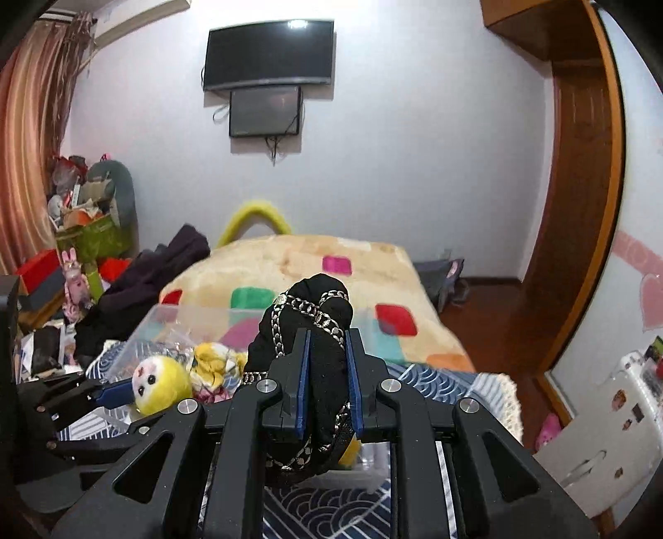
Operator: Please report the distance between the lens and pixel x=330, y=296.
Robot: That's 14.7 cm.
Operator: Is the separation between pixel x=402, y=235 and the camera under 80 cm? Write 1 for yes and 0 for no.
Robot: 0
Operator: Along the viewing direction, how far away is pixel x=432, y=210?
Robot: Estimated at 150.9 cm.
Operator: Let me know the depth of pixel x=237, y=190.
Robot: Close to 140.5 cm.
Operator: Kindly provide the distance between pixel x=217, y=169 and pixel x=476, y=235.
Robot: About 177.8 cm.
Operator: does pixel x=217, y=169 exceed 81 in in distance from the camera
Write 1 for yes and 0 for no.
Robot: 0
